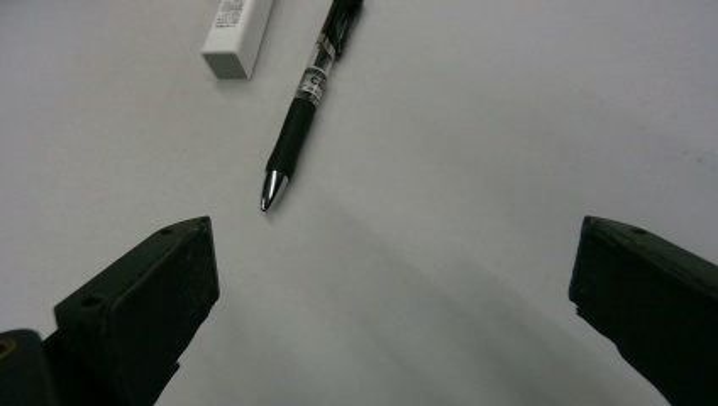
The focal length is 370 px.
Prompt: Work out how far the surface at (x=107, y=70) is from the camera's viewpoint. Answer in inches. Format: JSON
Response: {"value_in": 8.1}

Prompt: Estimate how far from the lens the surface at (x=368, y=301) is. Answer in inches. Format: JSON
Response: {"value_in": 5.2}

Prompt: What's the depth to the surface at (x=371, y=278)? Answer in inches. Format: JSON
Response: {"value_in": 5.3}

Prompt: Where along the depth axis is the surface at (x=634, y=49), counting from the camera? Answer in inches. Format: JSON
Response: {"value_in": 6.7}

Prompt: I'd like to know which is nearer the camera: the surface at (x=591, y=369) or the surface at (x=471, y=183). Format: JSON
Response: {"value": "surface at (x=591, y=369)"}

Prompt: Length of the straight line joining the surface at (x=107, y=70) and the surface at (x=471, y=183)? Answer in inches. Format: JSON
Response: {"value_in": 8.1}

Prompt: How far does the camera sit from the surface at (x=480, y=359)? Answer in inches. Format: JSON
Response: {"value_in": 4.7}

